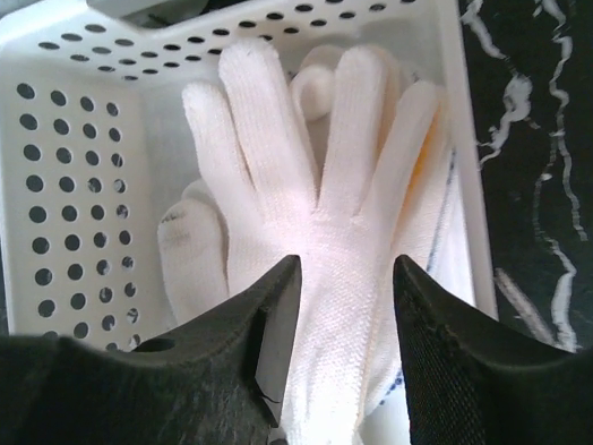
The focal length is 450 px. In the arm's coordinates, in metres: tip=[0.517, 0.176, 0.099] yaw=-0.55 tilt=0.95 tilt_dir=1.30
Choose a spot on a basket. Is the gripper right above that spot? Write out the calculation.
Basket: at (96, 156)
Spot straight below the gripper: (382, 257)
Error right in the image ≈ -0.164 m
Error up in the image ≈ 0.050 m
Image right, in the arm's axes = (cos(yaw), sin(yaw)) = (cos(-0.55), sin(-0.55)) = (0.853, -0.523)
Image up, in the arm's axes = (-sin(yaw), cos(yaw)) = (0.523, 0.853)
Move = error right × image right + error up × image up = -0.164 × (0.853, -0.523) + 0.050 × (0.523, 0.853) = (-0.114, 0.128) m
Target = tip + move = (0.517, 0.176) + (-0.114, 0.128) = (0.403, 0.304) m
Distance to move = √((-0.114)² + 0.128²) = 0.171 m
Lined up (within 0.02 m)? 0.171 ≥ 0.02, so no
